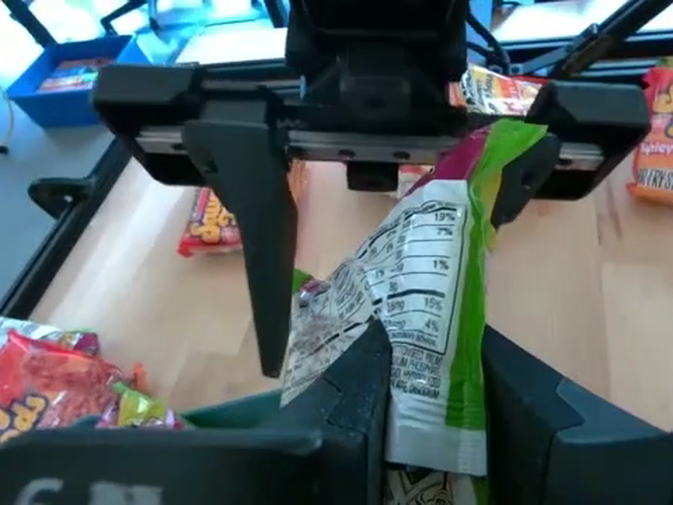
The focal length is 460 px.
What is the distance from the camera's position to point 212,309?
0.428 metres

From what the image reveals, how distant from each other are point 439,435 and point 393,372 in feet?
0.050

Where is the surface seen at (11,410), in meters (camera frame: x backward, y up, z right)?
(-0.359, -0.117, -0.239)

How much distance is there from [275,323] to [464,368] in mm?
80

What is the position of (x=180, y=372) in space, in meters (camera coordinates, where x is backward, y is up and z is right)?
(-0.400, -0.102, -0.132)

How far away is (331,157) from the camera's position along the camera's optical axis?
18.5 cm

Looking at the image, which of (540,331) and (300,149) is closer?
(300,149)

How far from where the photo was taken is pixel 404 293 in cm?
10.2

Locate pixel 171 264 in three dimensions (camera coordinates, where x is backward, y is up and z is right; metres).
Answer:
(-0.475, -0.012, -0.164)

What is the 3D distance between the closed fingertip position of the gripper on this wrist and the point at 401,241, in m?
0.024

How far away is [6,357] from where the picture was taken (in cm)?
37.5

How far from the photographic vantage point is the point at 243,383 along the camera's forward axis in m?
0.378

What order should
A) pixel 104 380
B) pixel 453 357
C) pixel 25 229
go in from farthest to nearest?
1. pixel 25 229
2. pixel 104 380
3. pixel 453 357

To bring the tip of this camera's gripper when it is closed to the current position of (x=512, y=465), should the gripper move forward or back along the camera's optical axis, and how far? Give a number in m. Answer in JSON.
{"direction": "back", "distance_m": 0.036}

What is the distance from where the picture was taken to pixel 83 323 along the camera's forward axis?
1.512 ft

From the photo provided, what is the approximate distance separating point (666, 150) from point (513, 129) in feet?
1.020

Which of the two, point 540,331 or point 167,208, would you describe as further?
point 167,208

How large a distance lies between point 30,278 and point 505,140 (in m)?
0.521

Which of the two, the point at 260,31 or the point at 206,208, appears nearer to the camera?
the point at 206,208

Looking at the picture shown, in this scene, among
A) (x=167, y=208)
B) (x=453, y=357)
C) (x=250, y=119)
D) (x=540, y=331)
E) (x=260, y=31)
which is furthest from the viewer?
(x=260, y=31)

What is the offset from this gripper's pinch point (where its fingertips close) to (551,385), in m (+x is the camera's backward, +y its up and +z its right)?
(0.039, -0.001, 0.013)

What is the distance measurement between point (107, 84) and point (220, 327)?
10.95 inches

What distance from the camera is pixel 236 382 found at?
14.95 inches

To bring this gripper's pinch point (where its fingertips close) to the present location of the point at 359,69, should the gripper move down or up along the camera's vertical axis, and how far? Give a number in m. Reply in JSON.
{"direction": "up", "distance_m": 0.084}

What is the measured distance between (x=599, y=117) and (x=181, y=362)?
36.8 cm

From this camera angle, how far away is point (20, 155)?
257.6 centimetres

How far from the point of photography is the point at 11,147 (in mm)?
2638
